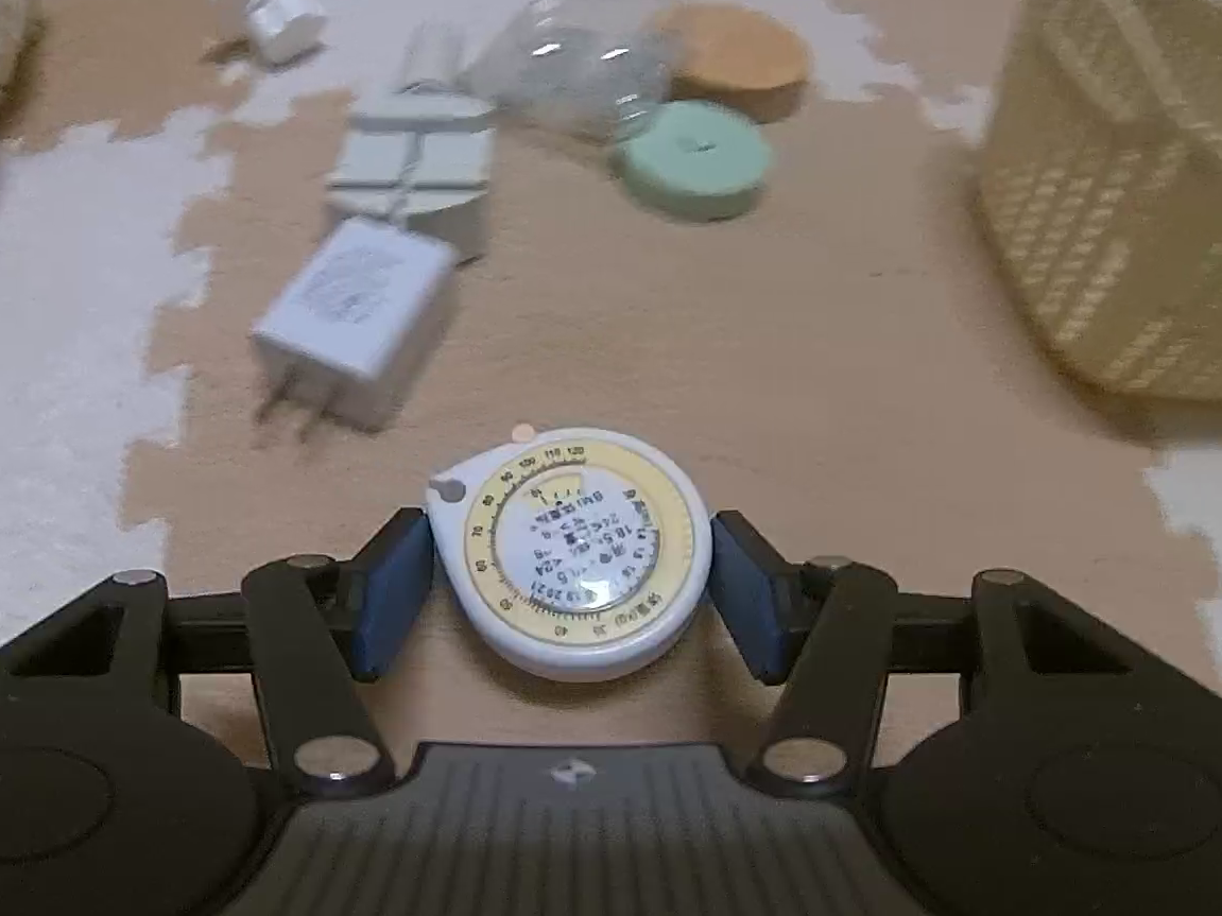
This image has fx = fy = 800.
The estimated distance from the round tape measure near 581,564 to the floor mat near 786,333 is 11.1cm.
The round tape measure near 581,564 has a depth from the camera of 14.2cm.
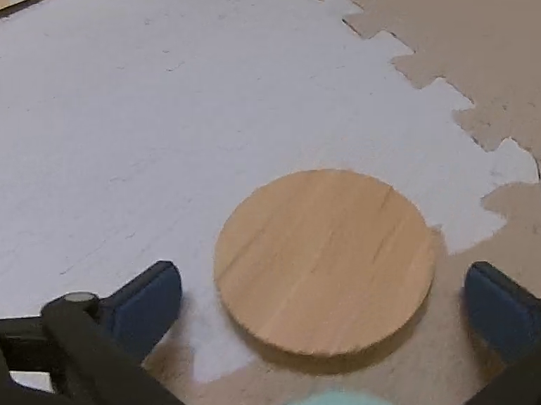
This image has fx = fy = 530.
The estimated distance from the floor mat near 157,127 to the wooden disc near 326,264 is 11.4cm.
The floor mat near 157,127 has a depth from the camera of 22.9cm.
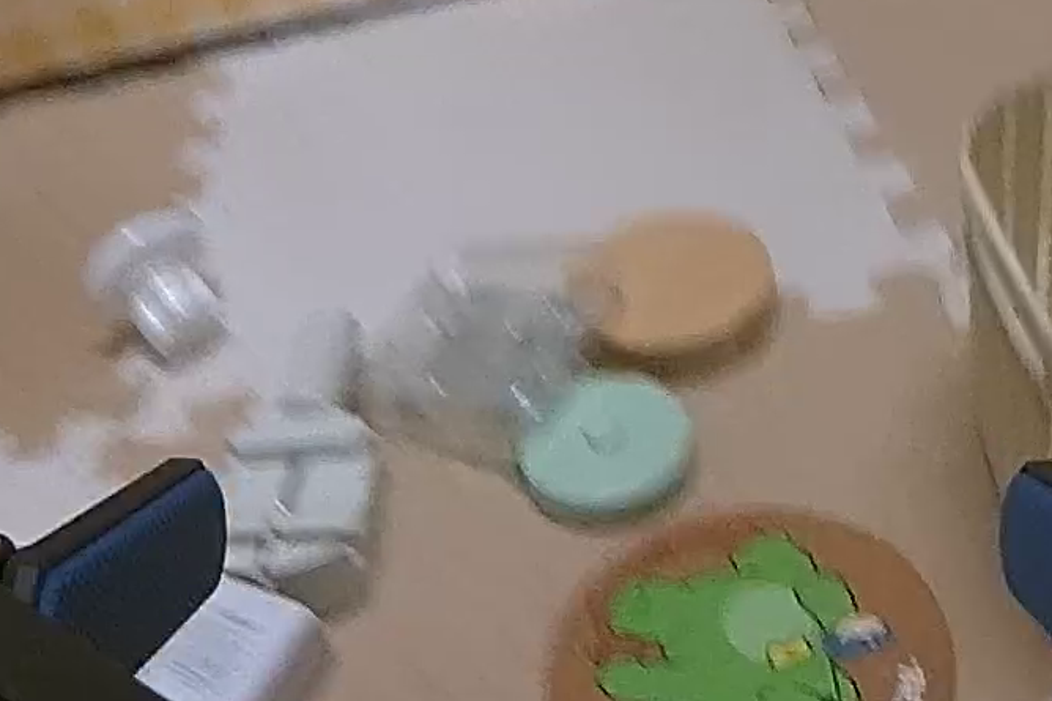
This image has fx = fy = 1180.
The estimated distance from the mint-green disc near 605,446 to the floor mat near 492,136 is 20.4cm.
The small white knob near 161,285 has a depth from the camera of 39.7cm.
